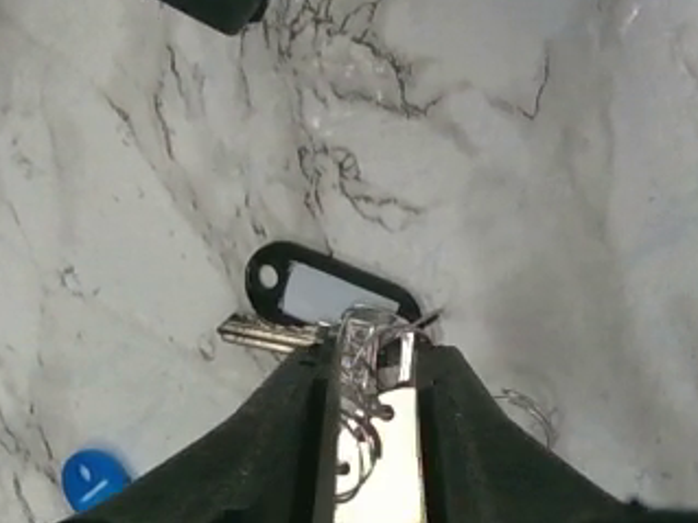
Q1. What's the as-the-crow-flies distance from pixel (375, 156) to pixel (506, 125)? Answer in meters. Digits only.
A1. 0.033

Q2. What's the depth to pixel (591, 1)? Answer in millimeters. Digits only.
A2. 192

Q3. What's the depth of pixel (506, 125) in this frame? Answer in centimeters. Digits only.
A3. 20.1

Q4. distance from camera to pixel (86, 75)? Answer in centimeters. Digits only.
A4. 23.9

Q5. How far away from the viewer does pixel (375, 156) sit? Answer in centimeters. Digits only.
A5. 21.3

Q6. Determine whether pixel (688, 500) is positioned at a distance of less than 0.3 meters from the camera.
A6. Yes

